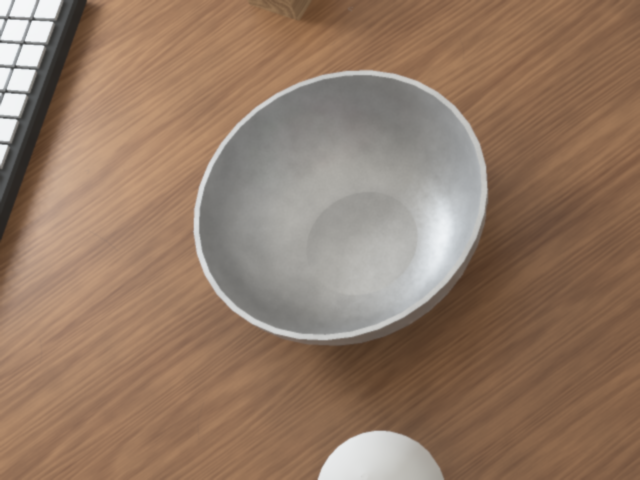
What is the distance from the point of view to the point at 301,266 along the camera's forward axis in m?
0.871

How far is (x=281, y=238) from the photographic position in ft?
2.888

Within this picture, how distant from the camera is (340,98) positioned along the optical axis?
872mm

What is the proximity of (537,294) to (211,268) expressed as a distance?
0.182 metres

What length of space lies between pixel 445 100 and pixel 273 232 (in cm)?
13.1

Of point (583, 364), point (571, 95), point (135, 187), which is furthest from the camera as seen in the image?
point (135, 187)

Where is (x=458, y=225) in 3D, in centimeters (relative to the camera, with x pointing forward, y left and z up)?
(84.1, -7.8, 0.8)

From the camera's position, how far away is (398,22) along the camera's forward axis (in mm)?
936

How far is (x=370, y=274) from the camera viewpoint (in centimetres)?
85.7

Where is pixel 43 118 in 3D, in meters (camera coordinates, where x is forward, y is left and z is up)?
(0.978, 0.181, 0.080)

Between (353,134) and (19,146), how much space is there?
226mm

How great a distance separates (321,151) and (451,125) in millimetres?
88

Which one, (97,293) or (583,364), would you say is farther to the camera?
(97,293)

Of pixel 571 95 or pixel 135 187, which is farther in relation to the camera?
pixel 135 187

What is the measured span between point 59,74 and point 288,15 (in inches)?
6.29

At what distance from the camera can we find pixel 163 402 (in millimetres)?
862

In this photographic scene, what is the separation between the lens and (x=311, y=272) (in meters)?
0.868

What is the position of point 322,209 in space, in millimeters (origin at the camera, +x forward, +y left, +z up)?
(885, -1, 18)

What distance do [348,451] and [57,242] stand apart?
0.910 ft

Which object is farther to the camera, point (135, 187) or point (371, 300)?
point (135, 187)

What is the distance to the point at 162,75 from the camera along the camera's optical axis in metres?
0.970

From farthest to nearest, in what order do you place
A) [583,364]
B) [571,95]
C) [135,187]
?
[135,187], [571,95], [583,364]

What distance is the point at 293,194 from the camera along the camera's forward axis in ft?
2.913
